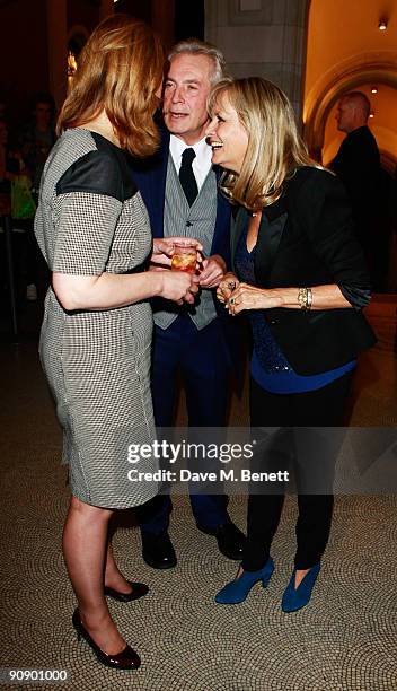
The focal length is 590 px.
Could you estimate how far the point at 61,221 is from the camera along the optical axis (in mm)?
1315

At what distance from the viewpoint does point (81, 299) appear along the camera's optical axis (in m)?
1.35

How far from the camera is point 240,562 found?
226 centimetres

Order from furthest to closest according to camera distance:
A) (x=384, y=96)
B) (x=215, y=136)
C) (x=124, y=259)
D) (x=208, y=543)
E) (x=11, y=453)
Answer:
(x=384, y=96), (x=11, y=453), (x=208, y=543), (x=215, y=136), (x=124, y=259)

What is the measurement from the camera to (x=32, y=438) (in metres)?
3.33

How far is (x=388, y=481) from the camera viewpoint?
9.58ft

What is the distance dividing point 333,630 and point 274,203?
137 centimetres

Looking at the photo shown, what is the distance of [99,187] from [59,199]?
10 centimetres

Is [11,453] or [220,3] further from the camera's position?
[220,3]

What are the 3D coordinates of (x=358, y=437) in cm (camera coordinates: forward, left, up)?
(345, -94, -54)

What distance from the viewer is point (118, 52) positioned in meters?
1.35

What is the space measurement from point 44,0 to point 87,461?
11.0 metres

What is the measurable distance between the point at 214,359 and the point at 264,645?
38.7 inches

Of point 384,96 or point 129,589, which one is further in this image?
point 384,96

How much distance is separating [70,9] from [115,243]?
1174 cm

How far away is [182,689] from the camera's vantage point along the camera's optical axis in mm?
1671

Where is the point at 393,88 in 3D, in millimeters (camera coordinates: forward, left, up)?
(10914, -3620, 4775)

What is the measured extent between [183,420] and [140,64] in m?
2.52

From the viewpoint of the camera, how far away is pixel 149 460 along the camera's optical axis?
5.24 ft

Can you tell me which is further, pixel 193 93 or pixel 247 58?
pixel 247 58

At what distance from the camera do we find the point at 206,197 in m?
2.08

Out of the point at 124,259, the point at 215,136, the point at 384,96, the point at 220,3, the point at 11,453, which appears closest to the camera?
the point at 124,259

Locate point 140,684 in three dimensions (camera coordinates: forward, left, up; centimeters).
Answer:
(169, 17, -97)
